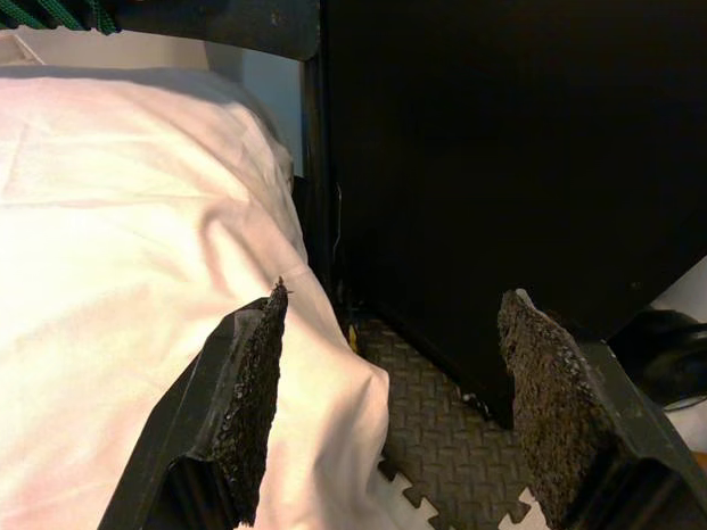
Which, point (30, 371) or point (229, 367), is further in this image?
point (30, 371)

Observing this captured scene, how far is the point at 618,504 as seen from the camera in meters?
0.070

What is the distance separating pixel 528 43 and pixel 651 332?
62.5 centimetres

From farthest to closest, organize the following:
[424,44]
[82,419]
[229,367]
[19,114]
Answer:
[424,44] > [19,114] > [82,419] > [229,367]

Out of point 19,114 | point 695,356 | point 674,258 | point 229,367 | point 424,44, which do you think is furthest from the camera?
point 695,356

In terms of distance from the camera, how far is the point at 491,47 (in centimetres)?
40.1

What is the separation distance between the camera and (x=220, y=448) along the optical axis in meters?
0.069

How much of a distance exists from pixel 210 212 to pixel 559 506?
9.97 inches

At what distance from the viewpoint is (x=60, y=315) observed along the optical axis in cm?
22.4

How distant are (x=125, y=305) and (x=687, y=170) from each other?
15.51 inches

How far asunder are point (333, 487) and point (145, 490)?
18.4 cm

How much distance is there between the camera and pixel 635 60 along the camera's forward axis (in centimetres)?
32.7

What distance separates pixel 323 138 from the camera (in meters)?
0.423

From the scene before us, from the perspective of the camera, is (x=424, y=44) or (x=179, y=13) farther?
(x=424, y=44)

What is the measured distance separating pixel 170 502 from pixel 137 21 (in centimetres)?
39.3

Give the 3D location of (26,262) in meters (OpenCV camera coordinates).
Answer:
(-0.172, -0.002, 0.240)

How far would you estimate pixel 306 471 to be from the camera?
0.720 ft

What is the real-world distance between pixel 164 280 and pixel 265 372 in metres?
0.177

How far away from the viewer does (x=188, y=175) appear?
310 millimetres

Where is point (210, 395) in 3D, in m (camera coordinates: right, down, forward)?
(-0.023, 0.021, 0.075)

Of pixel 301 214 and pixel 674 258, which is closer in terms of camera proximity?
pixel 674 258

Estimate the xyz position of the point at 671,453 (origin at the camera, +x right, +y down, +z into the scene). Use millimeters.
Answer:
(45, 26, 65)

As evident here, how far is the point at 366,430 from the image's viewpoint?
0.246 m
